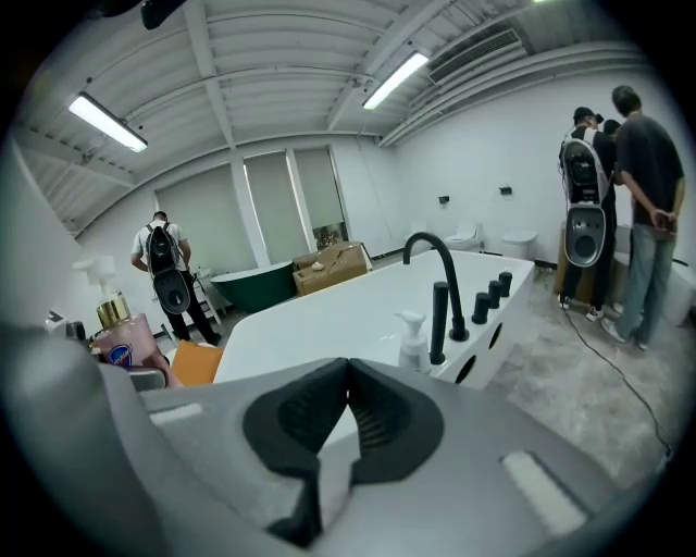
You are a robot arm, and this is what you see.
Input: Give the depth of point column 383, row 306 relative to the camera.
Output: 3.4 ft
Input: How far is point column 378, row 173 from me, looking through this camera?
Output: 10.3 ft
Input: Give the 3D distance separating point column 383, row 306 and point column 222, row 299.
Output: 9.0 ft
Input: In this picture, how far from the camera is point column 222, row 299?
Output: 7.8 ft
Input: Give me the direct distance from point column 422, row 358 to point column 378, row 173.
Output: 12.4 ft
